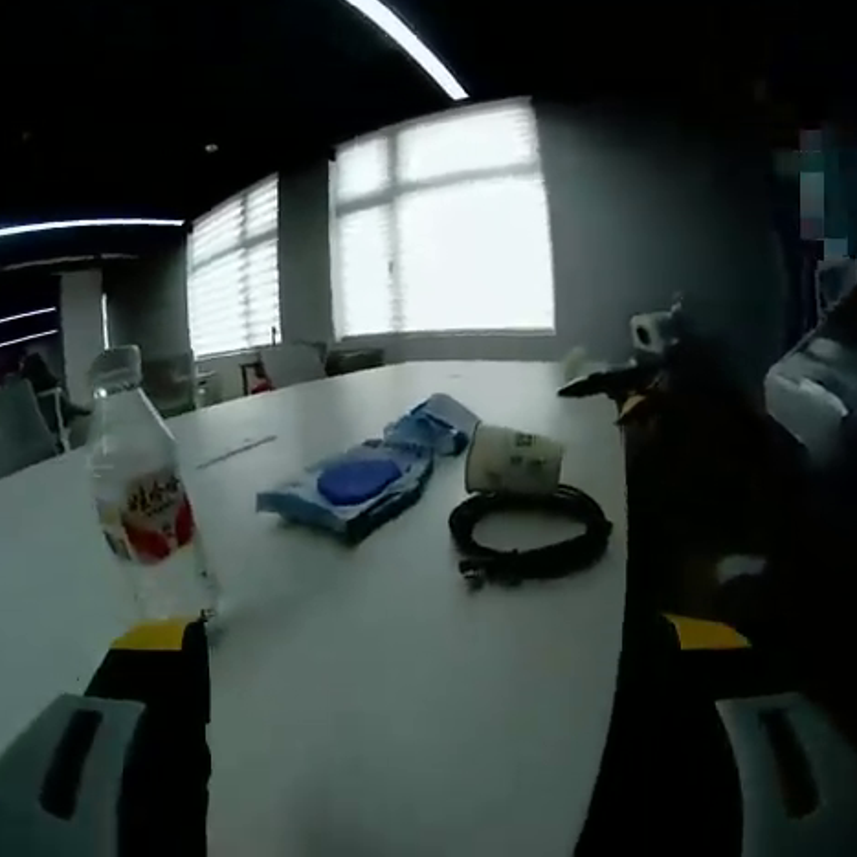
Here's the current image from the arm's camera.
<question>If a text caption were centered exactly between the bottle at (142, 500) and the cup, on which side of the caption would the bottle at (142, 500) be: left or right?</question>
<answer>Left</answer>
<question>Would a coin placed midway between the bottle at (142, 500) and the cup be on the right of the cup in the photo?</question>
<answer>No</answer>
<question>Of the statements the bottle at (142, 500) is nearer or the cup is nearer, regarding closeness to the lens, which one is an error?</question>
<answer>The cup is nearer</answer>
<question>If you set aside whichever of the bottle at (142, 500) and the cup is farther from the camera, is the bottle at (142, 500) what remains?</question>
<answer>Yes</answer>
